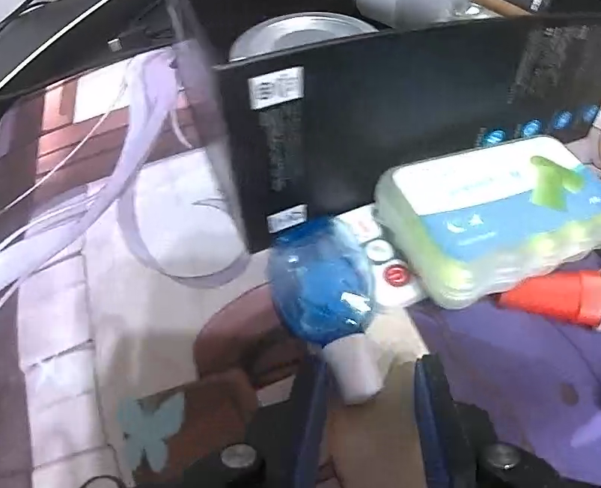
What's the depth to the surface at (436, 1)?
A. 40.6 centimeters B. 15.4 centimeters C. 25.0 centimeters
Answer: B
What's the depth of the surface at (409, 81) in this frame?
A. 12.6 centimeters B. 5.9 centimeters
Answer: A
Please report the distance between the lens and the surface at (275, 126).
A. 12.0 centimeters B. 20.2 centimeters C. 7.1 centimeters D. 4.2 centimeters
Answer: A
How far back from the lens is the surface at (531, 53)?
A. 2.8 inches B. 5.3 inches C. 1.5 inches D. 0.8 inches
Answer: B
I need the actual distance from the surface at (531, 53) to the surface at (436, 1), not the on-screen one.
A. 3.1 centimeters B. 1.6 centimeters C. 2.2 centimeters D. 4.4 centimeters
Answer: D
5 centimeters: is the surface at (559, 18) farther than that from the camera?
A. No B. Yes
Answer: B
